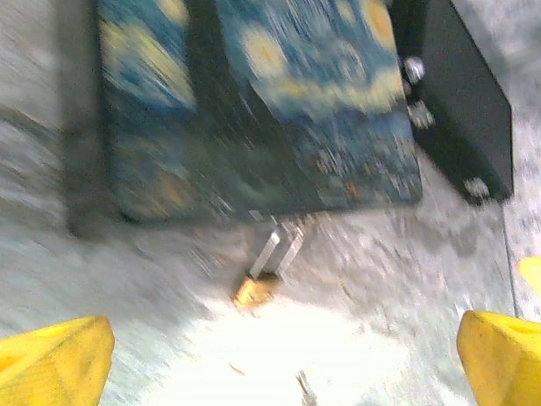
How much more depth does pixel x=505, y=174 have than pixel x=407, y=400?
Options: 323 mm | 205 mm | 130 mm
130 mm
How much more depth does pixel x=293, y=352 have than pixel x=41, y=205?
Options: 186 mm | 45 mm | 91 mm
91 mm
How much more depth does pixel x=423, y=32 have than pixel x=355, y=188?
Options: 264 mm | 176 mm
176 mm
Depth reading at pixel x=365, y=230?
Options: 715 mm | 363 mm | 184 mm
363 mm
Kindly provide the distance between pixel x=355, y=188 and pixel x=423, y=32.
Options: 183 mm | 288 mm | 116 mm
288 mm
